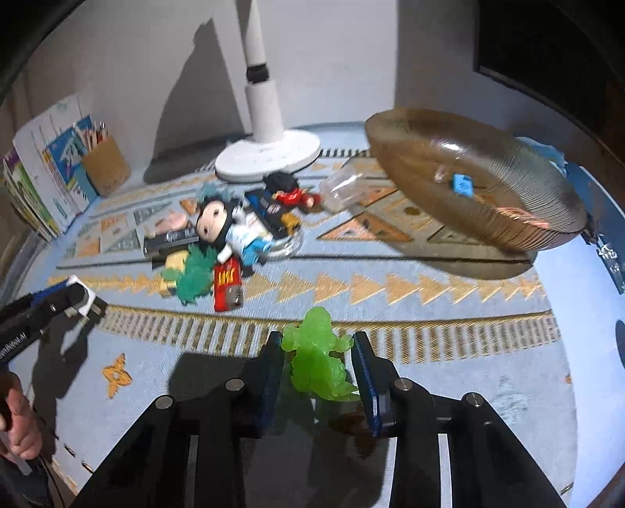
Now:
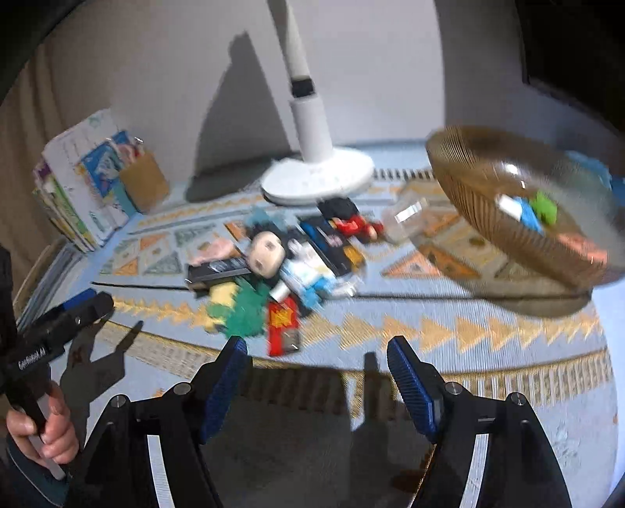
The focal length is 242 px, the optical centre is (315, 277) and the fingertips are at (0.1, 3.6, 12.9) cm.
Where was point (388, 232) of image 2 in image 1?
[325, 202]
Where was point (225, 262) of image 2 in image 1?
[177, 233]
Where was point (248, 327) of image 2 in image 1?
[196, 286]
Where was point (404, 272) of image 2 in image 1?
[338, 236]
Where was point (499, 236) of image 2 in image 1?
[435, 207]
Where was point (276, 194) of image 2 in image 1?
[227, 172]
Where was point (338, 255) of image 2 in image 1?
[277, 221]
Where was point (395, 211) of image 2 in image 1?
[333, 185]
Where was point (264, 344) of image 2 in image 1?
[211, 302]
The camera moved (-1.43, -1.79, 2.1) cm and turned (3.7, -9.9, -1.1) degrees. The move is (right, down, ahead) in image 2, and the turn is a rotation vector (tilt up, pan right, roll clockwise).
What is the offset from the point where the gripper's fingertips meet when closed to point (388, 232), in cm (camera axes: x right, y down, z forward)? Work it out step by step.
Same point in image 1: (325, 202)
Lens distortion: too large to triangulate
Depth ~ 20.2 cm
Right of the camera ~ 6.5 cm
Down from the camera ~ -3.9 cm
From the fingertips = (right, down, depth) - fingertips = (6.5, -3.9, 20.2) - (0.1, 3.6, 12.9) = (6.4, -7.5, 7.3) cm
Is that point where the fingertips would close? no
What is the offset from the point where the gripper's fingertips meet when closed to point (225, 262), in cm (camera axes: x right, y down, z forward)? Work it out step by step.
Same point in image 1: (177, 233)
Lens distortion: too large to triangulate
Depth ~ 20.0 cm
Right of the camera ~ -7.8 cm
Down from the camera ~ -1.2 cm
From the fingertips = (right, down, depth) - fingertips = (-7.8, -1.2, 20.0) - (0.1, 3.6, 12.9) = (-7.9, -4.8, 7.1) cm
Is that point where the fingertips would close? no
